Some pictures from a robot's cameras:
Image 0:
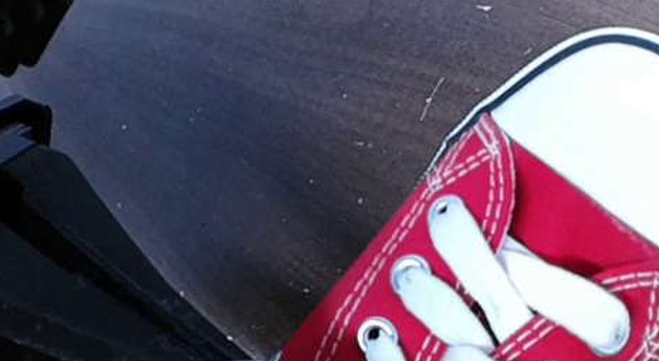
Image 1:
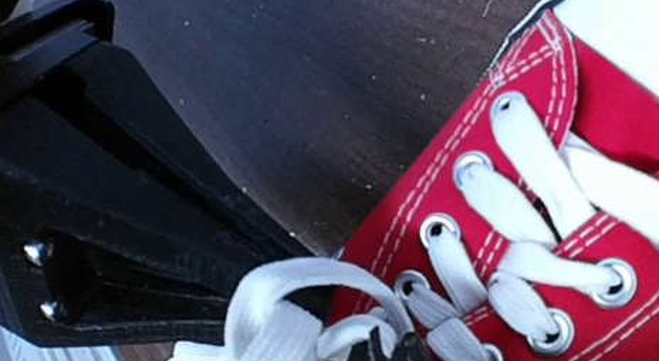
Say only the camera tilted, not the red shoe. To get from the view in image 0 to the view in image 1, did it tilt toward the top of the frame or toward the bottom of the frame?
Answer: toward the bottom of the frame
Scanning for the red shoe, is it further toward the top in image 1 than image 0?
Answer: yes
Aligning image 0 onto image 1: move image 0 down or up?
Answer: up
